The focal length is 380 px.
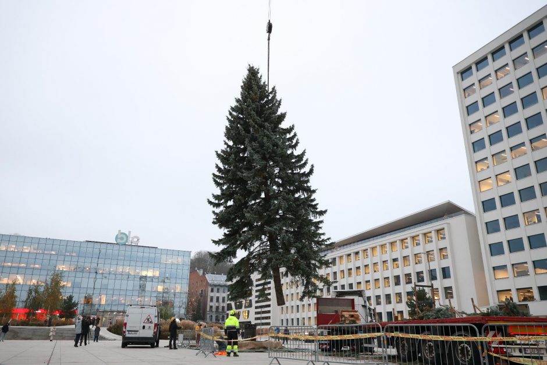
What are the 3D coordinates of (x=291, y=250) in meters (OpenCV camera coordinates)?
(1.09, 4.16, 23.67)

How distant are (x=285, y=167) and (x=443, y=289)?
4503cm

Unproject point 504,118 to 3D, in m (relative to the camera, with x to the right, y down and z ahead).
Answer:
(31.87, -8.84, 53.03)

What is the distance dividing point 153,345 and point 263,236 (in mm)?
9720

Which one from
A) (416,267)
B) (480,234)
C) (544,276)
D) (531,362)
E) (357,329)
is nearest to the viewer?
(531,362)

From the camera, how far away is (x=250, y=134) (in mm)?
25797

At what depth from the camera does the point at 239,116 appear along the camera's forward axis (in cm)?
2708

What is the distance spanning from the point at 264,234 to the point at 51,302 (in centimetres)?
5734

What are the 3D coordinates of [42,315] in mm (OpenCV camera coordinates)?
(-44055, 25444, 73312)

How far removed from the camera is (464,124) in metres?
59.0

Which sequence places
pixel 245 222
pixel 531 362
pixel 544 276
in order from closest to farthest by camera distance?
pixel 531 362, pixel 245 222, pixel 544 276

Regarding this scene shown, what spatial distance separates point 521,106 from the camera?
51.0 m

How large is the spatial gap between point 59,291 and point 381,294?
57152mm

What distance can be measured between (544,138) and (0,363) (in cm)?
5681

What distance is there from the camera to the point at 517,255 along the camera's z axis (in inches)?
1887

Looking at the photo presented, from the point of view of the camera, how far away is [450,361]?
12.5 metres

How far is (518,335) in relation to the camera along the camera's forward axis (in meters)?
11.5

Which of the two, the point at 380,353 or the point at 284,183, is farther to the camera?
the point at 284,183

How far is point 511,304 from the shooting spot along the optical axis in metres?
19.7

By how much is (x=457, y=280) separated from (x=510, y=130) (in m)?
22.5

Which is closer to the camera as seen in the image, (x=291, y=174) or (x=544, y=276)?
(x=291, y=174)

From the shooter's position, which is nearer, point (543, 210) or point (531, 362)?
point (531, 362)

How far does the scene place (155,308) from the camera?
23.7 m
